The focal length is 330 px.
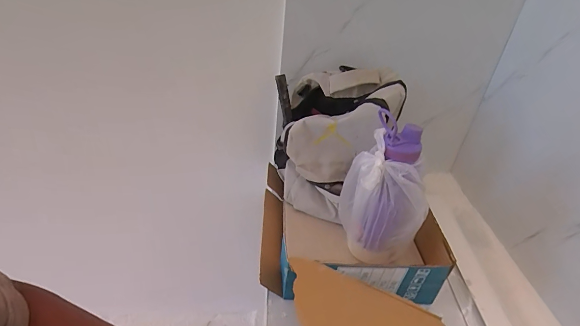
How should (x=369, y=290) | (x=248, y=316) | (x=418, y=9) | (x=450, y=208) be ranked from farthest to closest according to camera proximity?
(x=248, y=316), (x=450, y=208), (x=418, y=9), (x=369, y=290)

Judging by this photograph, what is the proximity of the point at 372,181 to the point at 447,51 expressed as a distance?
528 millimetres

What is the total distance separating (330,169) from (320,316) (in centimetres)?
36.2

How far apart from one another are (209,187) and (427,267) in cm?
62.7

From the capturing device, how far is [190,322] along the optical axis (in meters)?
1.41

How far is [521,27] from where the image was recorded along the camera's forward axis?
0.83 meters

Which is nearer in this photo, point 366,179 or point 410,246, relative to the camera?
point 366,179

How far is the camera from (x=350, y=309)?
1.701 feet

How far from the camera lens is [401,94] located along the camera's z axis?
0.72m

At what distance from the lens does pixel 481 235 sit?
33.75 inches

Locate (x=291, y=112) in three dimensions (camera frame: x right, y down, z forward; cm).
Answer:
(0.5, -13.3, 86.6)

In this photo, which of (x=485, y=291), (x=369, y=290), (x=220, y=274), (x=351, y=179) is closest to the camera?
(x=369, y=290)

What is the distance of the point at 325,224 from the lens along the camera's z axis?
775mm

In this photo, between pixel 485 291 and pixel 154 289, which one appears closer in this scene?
pixel 485 291

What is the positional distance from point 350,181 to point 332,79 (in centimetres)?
25.3

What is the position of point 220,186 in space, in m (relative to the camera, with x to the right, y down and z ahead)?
(-0.206, 0.071, 0.972)

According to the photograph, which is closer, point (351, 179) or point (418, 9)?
point (351, 179)

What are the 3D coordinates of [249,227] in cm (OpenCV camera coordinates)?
(-13.7, 21.9, 110.1)

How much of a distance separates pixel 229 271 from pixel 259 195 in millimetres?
373

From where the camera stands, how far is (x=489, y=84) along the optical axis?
917 mm

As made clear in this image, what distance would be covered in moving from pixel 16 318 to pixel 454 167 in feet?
3.65

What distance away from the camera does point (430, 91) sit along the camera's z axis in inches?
36.73

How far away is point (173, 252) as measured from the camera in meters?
1.15
